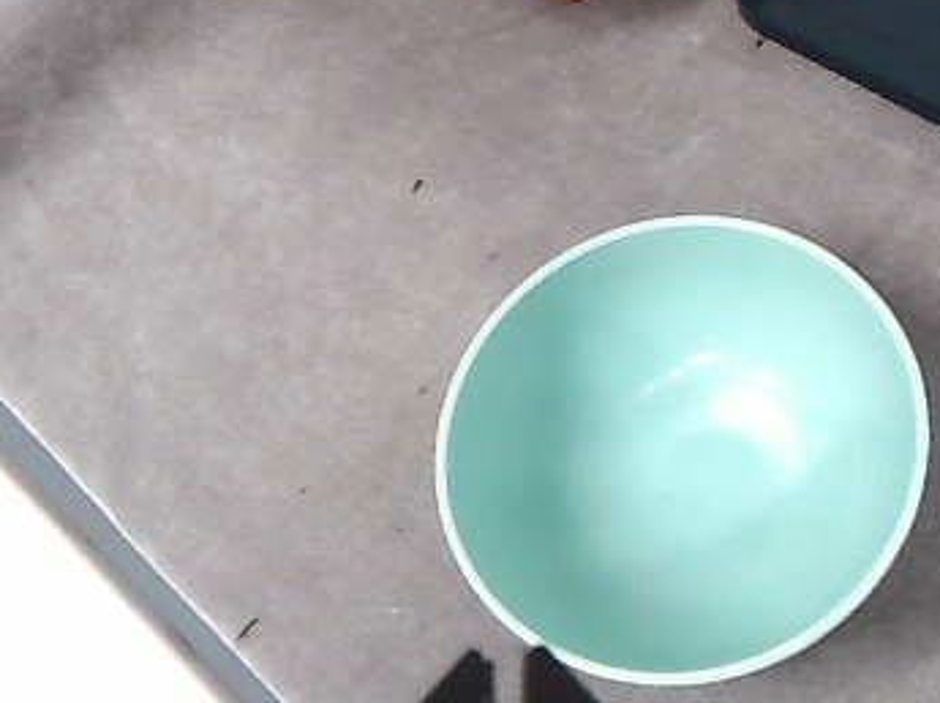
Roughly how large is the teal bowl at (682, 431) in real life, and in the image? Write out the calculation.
Actual size ≈ 12.5 cm
Opposite edges: (437, 449), (927, 449)
Size in pixels = 927 - 437 = 490 px
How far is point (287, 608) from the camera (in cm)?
37.6
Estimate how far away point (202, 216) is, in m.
0.449
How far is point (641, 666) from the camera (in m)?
0.303
